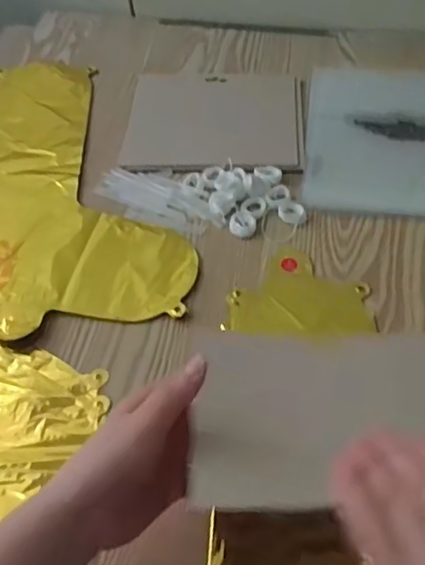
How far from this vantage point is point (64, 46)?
77.8 centimetres

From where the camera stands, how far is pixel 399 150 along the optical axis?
596 mm

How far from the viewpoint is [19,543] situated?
29.8 centimetres

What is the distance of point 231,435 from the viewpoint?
0.415m

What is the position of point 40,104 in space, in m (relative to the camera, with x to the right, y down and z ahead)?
(-0.208, -0.218, 0.695)

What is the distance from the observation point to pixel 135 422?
0.305 metres

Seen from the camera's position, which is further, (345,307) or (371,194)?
(371,194)

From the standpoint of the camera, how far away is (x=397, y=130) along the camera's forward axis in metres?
0.614

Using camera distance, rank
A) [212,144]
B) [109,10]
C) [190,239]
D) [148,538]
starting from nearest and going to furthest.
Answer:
[148,538], [190,239], [212,144], [109,10]

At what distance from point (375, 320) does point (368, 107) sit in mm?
290

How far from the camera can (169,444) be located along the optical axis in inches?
12.39

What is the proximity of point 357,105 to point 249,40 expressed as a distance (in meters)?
0.213

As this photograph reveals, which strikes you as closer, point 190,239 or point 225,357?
point 225,357

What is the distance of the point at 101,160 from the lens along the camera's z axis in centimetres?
62.8

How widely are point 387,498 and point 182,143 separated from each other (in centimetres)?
46.9

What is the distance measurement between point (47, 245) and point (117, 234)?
6.7 centimetres

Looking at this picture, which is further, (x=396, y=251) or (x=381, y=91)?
(x=381, y=91)

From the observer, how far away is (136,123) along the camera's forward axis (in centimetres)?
66.1

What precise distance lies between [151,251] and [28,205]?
14.7 cm

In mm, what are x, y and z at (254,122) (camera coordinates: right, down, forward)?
(49, -186, 642)

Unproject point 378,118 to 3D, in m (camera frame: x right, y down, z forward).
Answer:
(0.191, -0.189, 0.626)

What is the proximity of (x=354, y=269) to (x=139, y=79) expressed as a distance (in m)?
0.392

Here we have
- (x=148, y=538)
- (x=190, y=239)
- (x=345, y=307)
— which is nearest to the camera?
(x=148, y=538)
